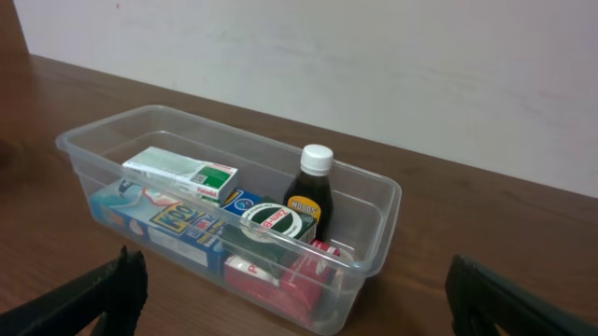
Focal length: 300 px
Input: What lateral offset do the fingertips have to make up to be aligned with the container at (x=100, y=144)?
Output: Left by 21.7cm
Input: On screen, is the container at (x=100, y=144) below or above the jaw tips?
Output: Above
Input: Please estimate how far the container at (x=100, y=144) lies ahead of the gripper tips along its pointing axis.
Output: 23.8cm
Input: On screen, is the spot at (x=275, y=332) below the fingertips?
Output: Yes
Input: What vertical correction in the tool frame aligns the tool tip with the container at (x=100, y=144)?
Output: Down by 4.4cm
